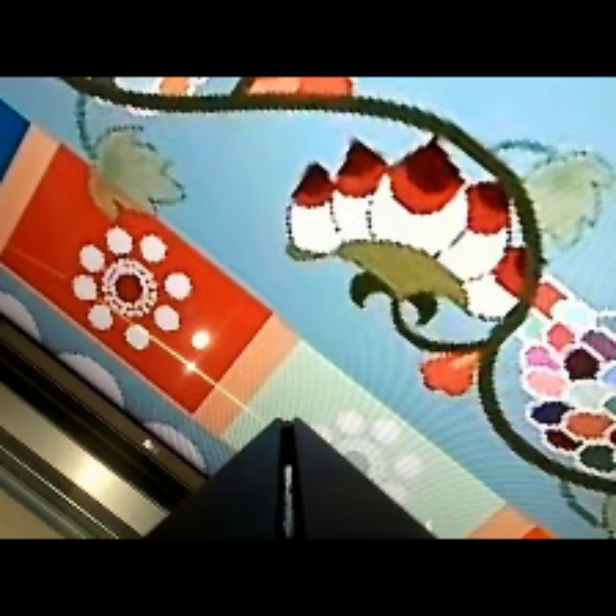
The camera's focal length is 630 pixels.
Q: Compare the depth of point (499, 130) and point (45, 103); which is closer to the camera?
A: point (499, 130)
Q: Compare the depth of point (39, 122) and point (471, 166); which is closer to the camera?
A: point (471, 166)
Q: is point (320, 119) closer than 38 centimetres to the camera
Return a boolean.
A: True
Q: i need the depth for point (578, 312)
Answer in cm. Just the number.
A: 28.6
